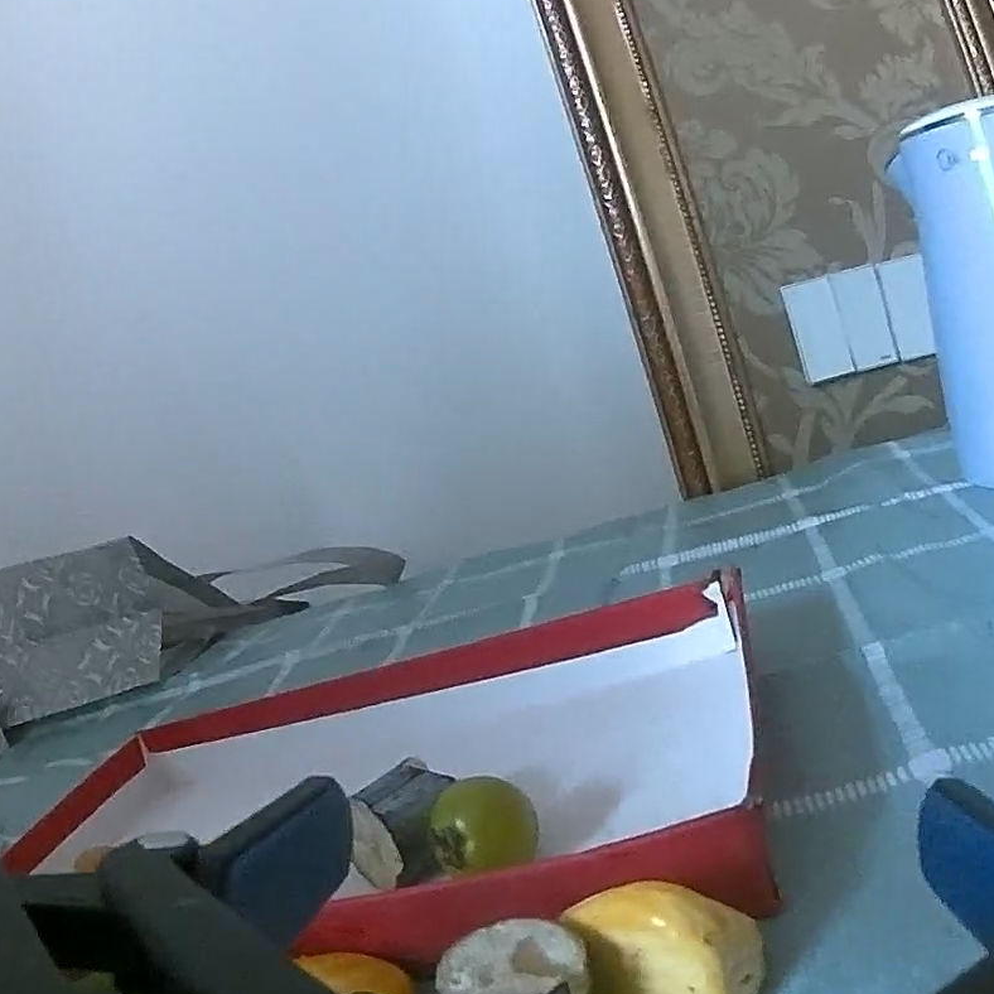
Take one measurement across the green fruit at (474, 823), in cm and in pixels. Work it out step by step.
Real size ≈ 3.2 cm
Endpoints: (431, 832), (535, 813)
Size in the image = √((535 - 431)² + (832 - 813)²) = 106 px
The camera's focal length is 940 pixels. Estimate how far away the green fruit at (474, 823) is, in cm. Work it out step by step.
Distance from the camera = focal length × real size / size in the image = 940 × 3.2 / 106 = 28.4 cm
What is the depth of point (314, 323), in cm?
88.9
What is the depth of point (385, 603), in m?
0.718
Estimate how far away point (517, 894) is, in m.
0.227
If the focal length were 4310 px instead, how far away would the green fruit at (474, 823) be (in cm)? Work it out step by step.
Distance from the camera = focal length × real size / size in the image = 4310 × 3.2 / 106 = 130.1 cm
